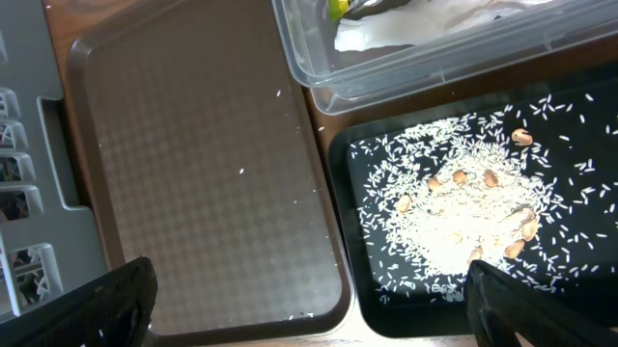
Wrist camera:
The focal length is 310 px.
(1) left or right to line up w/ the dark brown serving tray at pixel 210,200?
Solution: Left.
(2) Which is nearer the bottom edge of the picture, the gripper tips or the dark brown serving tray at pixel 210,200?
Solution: The gripper tips.
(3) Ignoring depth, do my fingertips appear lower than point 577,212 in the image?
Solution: Yes.
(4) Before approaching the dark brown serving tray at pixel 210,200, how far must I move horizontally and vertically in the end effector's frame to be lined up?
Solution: Left 110 millimeters and down 107 millimeters.
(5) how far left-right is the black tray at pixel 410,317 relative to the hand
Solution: Right 98 millimeters.
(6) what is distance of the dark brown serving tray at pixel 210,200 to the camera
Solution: Approximately 357 millimeters.
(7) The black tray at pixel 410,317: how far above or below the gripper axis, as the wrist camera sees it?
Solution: Down 175 millimeters.
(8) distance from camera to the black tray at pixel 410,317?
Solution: Approximately 293 millimeters.
